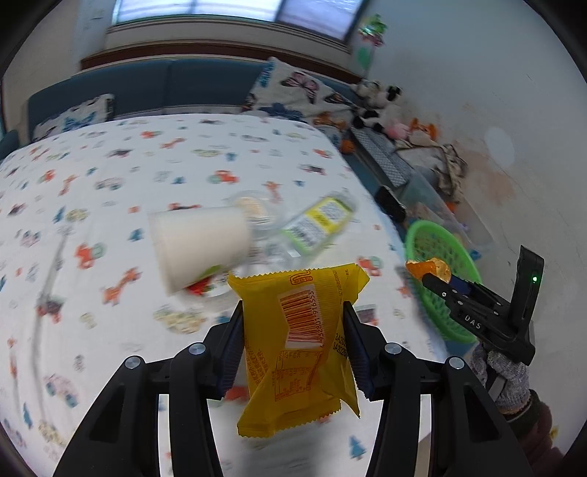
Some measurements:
Operator: Estimate depth: point (x=383, y=86).
Robot: approximately 1108 mm
Operator: Give me the range from the camera to point (x=276, y=174).
Robot: approximately 370 mm
Operator: For this image, determine the depth of point (x=392, y=86).
Robot: approximately 959 mm
Operator: How far away from the viewer does point (x=156, y=374) sit?
Robot: approximately 64 mm
Operator: How far does point (x=383, y=86) sit from point (x=392, y=86)?
Robot: approximately 196 mm
